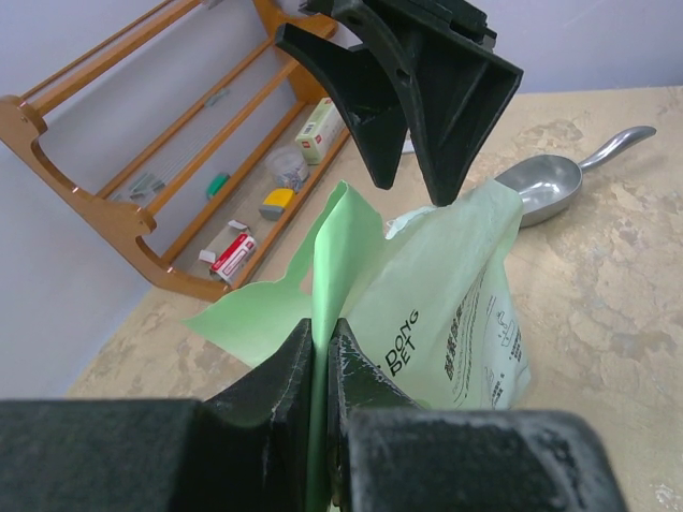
1. How far is it from the surface at (592, 224) over to the surface at (663, 271)?
8.4 centimetres.
2. Estimate how far from the lens the surface at (663, 271) is.
39.0 centimetres.
3. Give me the depth of the surface at (643, 72).
57.2 centimetres.
4. Estimate the real-world distance between the surface at (160, 141) and the surface at (120, 318).
26.9 centimetres.
